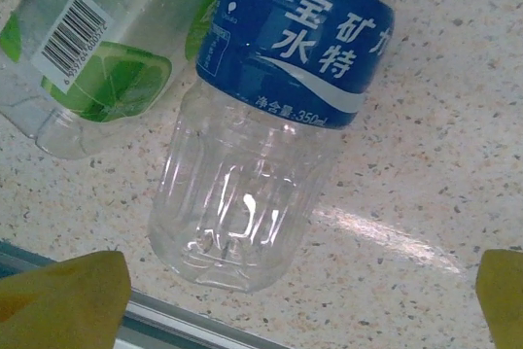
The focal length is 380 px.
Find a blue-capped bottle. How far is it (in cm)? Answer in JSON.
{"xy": [297, 39], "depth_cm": 11.5}
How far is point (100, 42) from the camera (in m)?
0.130
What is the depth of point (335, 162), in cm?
18.5
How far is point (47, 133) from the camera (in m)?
0.142
